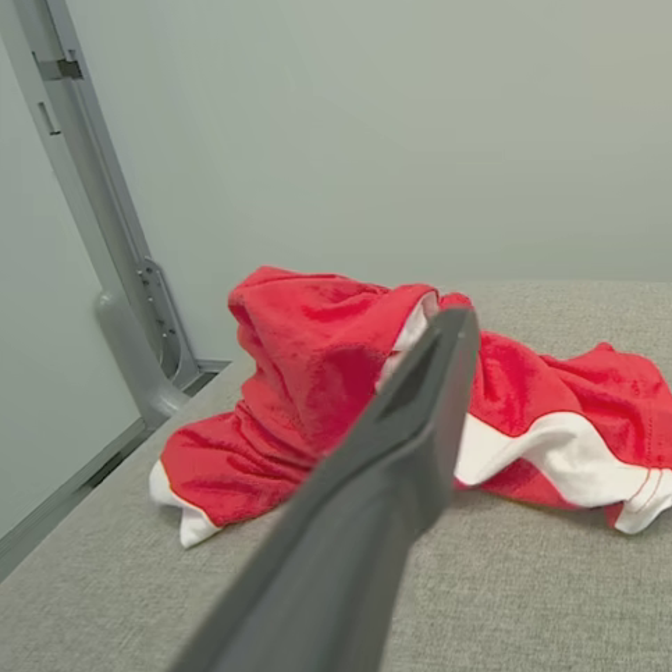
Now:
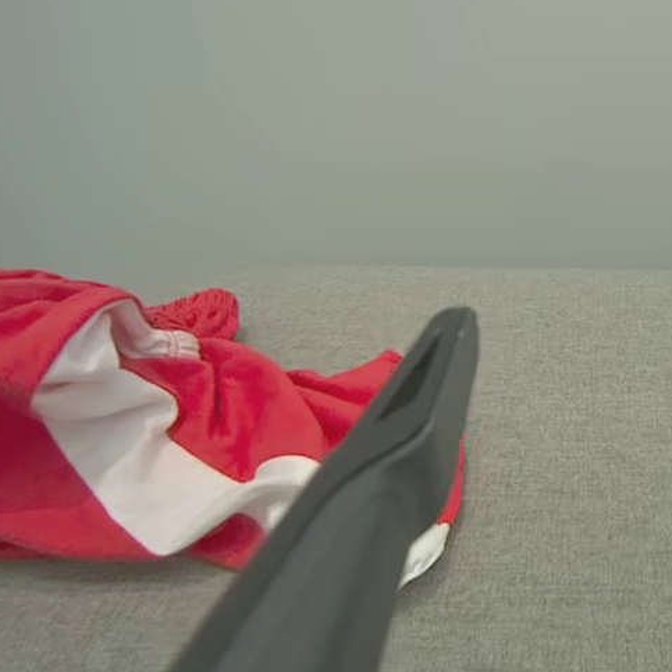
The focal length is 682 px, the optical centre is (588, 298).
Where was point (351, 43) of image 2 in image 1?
[522, 87]
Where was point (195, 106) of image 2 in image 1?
[387, 145]
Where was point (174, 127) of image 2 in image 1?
[369, 163]
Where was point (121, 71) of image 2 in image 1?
[328, 117]
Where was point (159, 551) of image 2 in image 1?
[467, 483]
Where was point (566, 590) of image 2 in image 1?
out of view
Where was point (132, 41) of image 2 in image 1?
[339, 91]
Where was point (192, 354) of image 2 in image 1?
hidden
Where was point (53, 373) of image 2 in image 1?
[399, 342]
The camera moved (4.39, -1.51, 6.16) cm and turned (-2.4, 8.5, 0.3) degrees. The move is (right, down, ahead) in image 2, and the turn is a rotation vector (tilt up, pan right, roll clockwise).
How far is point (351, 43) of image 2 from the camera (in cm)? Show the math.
In image 1: (522, 87)
Lens distortion: small
With the camera's turn undone = (522, 87) rotated by (2.4, -8.5, -0.3) degrees = (415, 50)
Disparity in x = 415 - 351 = 64 px
Pixels from centre = 415 - 588 = -173 px
Depth = (focal length · move right - pixels from centre · move ahead) / disparity = (682 · 4.39 - (-173) · 6.16) / 64 = (2993.98 - (-1065.68)) / 64 = 4059.66 / 64 = 63.4 cm
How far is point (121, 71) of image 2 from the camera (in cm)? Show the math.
In image 1: (328, 117)
Lens distortion: too large to triangulate
Estimated depth ≈ 63.4 cm
